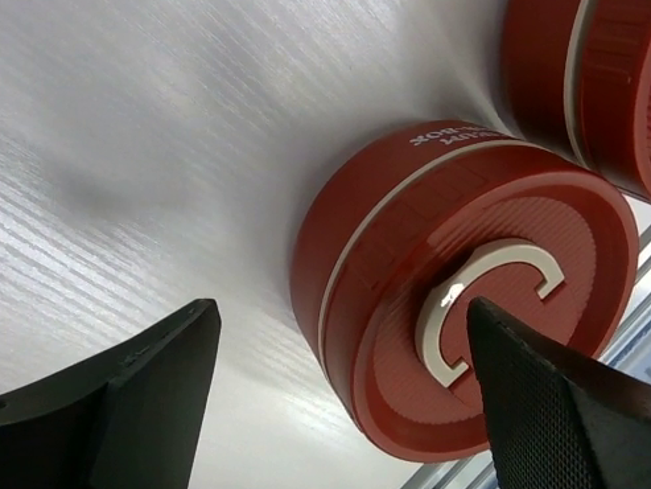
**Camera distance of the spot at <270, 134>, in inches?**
around 6.7 inches

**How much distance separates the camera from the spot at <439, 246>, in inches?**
around 5.7 inches

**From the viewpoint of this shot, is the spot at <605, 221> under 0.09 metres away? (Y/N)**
N

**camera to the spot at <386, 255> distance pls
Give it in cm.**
around 14.6 centimetres

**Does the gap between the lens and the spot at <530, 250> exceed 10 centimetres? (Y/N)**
Y

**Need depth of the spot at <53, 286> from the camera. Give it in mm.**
around 165 millimetres

